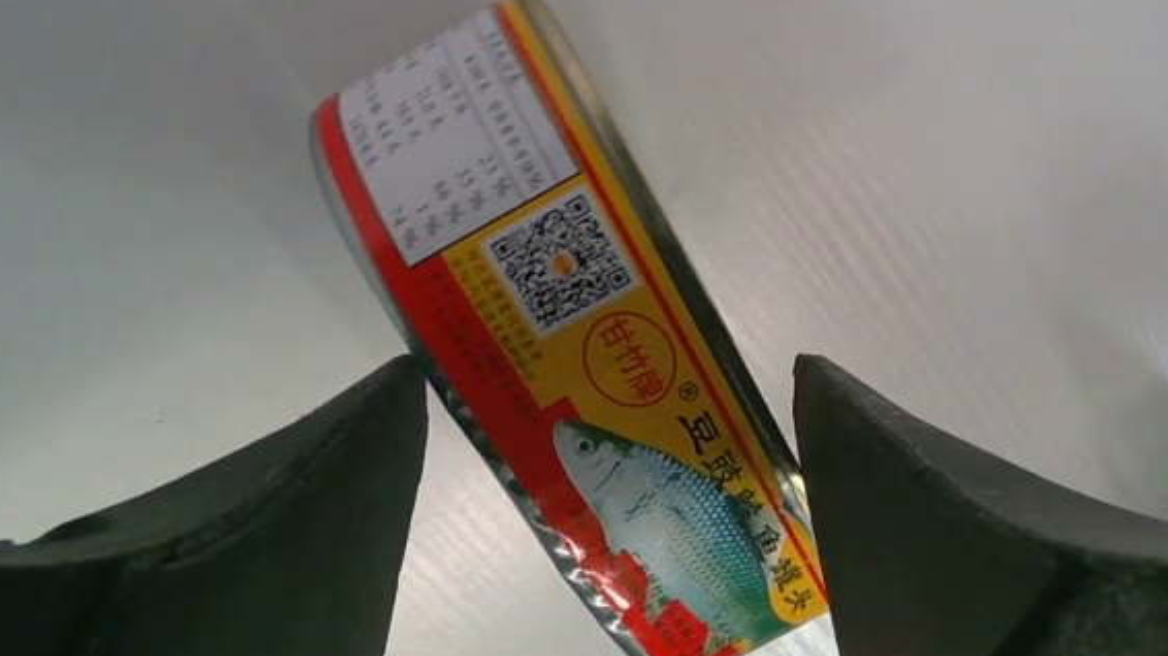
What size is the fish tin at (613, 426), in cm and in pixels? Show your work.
True size ~ 12.2 cm
Edges: (410, 53), (737, 654)
Size in pixels = sqrt((737 - 410)**2 + (654 - 53)**2) = 684 px
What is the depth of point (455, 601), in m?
0.21
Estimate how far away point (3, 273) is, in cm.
17.0
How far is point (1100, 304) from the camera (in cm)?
22.1
